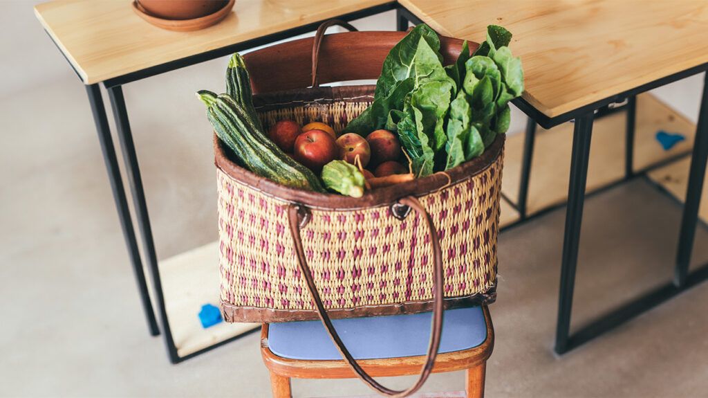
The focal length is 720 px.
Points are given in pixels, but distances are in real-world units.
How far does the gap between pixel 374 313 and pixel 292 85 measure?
0.49 m

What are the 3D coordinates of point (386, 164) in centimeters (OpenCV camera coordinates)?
(6, -6, 125)

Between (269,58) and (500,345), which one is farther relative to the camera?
(500,345)

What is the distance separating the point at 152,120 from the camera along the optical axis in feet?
8.95

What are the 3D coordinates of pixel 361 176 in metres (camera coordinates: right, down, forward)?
(0.01, -0.03, 1.07)

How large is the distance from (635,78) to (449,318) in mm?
550

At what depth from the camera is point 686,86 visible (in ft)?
8.32

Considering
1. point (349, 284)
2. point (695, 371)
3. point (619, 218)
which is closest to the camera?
point (349, 284)

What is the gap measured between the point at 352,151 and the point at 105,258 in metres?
1.21

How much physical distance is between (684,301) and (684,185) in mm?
487

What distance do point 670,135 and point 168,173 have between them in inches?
67.8

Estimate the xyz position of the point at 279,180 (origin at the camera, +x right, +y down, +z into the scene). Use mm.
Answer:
(-115, -29, 1115)

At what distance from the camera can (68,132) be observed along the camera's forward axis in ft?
8.89

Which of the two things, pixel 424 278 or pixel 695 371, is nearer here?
pixel 424 278

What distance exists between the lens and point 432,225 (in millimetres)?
1031

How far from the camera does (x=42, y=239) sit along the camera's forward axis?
2.25 meters

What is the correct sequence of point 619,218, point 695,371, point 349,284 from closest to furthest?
point 349,284
point 695,371
point 619,218

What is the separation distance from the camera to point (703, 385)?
1.75m

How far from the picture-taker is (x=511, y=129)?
248 cm

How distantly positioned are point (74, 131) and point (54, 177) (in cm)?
28

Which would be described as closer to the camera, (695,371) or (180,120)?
(695,371)

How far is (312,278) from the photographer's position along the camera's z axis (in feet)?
3.57

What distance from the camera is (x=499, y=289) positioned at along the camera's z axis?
2.00m
